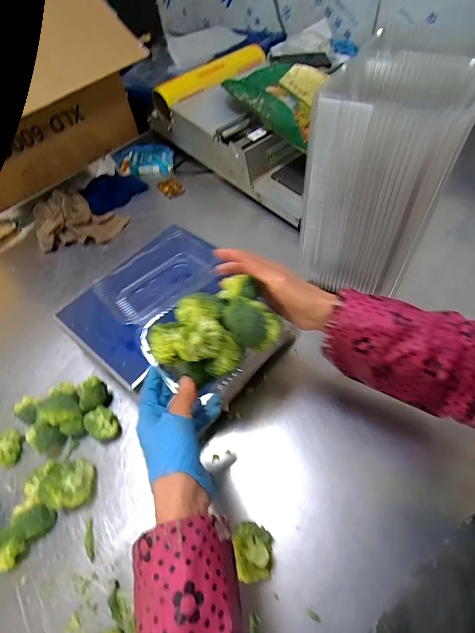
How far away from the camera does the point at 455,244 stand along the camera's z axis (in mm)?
1344

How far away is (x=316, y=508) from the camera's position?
44.8cm

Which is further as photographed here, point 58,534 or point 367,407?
point 367,407

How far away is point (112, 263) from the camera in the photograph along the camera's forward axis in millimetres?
746

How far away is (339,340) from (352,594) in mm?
303

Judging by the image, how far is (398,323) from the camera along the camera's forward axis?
0.368m

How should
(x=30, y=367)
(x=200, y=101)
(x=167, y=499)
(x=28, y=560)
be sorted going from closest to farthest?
(x=167, y=499) < (x=28, y=560) < (x=30, y=367) < (x=200, y=101)

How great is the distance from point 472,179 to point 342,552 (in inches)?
49.14

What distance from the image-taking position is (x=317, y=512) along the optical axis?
44.6cm

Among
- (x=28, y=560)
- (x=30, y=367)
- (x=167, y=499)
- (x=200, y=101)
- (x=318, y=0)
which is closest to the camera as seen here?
(x=167, y=499)

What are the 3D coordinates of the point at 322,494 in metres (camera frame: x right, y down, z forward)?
(0.118, 0.247, 0.458)

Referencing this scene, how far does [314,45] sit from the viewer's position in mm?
1159

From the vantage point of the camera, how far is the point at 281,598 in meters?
0.396

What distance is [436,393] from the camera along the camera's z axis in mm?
382

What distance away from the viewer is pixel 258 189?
2.612 ft

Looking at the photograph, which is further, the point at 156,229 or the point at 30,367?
the point at 156,229

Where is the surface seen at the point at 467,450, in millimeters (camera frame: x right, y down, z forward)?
(330, 193, 472)

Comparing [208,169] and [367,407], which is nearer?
[367,407]

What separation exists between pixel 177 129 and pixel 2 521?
926 millimetres

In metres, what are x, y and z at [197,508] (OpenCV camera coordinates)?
(-0.034, 0.166, 0.284)

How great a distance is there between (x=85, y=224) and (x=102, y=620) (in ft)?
2.388

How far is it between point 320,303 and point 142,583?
0.308 metres

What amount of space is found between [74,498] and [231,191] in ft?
2.416
